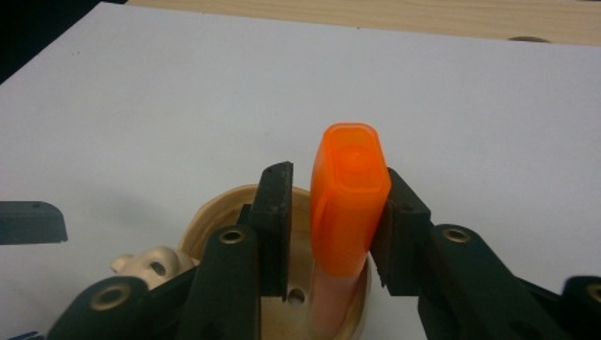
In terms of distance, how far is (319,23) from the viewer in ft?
1.131

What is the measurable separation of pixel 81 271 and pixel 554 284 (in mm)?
288

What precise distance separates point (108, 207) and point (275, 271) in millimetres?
218

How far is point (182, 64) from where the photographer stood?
0.324 m

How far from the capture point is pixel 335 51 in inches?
11.20

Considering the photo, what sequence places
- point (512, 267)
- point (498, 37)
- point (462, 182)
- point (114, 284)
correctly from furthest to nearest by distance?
point (498, 37), point (462, 182), point (512, 267), point (114, 284)

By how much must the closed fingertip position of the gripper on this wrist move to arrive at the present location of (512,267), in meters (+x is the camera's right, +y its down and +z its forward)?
(0.104, 0.045, 0.050)

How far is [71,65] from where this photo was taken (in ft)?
1.209

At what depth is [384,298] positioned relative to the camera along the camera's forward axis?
6.57 inches

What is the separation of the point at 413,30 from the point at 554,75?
0.438ft

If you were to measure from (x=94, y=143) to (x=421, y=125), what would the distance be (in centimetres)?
28.6

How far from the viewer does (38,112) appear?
330 millimetres

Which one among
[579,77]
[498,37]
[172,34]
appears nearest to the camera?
[579,77]

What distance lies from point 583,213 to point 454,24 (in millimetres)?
212

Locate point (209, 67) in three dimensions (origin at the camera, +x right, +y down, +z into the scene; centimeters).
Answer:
(-9.2, -10.3, 31.1)

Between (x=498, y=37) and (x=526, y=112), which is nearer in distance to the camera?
(x=526, y=112)

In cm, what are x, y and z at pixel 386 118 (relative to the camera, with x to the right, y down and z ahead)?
(6.5, -3.8, 23.1)

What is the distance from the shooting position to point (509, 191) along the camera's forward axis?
0.183m

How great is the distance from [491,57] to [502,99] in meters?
0.045

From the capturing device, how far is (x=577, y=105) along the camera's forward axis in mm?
204

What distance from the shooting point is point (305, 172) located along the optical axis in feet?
0.723

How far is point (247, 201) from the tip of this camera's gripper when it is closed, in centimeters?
3.3

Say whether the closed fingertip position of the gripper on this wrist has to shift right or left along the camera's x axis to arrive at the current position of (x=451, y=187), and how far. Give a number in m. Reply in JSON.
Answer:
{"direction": "right", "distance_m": 0.086}

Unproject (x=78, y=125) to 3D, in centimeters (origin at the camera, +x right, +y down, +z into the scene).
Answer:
(-22.0, -4.4, 30.4)

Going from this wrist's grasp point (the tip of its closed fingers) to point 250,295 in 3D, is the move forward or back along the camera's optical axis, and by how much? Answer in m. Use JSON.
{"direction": "back", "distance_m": 0.058}

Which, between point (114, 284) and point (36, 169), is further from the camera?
point (36, 169)

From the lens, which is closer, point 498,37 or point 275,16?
point 498,37
